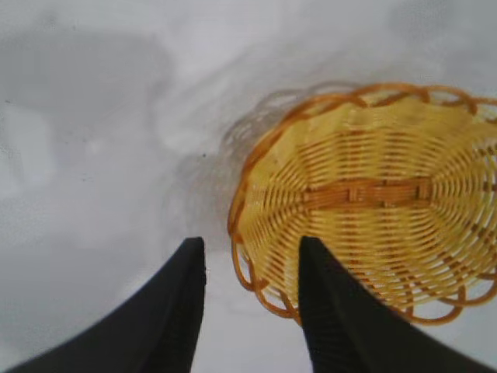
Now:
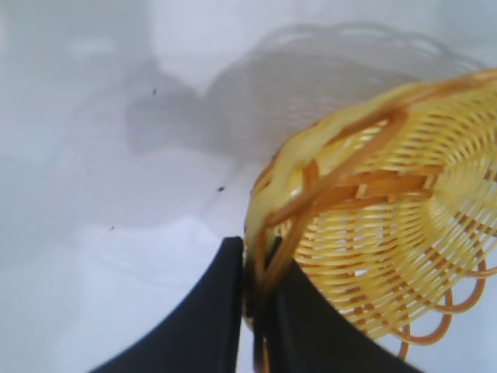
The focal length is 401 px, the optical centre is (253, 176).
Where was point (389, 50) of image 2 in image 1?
[378, 38]
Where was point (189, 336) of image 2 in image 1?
on the gripper
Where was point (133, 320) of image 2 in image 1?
[250, 341]
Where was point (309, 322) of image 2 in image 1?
on the gripper
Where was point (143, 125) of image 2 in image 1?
[204, 172]
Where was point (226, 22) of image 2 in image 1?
[239, 70]
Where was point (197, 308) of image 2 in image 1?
on the gripper
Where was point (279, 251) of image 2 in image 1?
on the gripper
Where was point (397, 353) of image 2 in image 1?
on the gripper
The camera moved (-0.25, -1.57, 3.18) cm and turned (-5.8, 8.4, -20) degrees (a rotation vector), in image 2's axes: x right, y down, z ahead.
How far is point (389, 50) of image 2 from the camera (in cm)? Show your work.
Match in image 1: (378, 38)
Lens distortion: small
Without the rotation = (378, 38) rotated by (5.8, -8.4, 20) degrees = (366, 40)
Parallax in x = 366 - 389 = -23 px
Pixels from centre = 366 - 253 = 113 px
Depth = (focal length * move right - pixels from centre * move ahead) / parallax = (401 * (-0.25) - 113 * 3.18) / (-23) = (-100.25 - 359.34) / (-23) = -459.59 / (-23) = 20.0 cm
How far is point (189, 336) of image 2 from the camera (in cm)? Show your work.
Match in image 1: it moves with the camera, so can't triangulate
Depth: about 7.0 cm
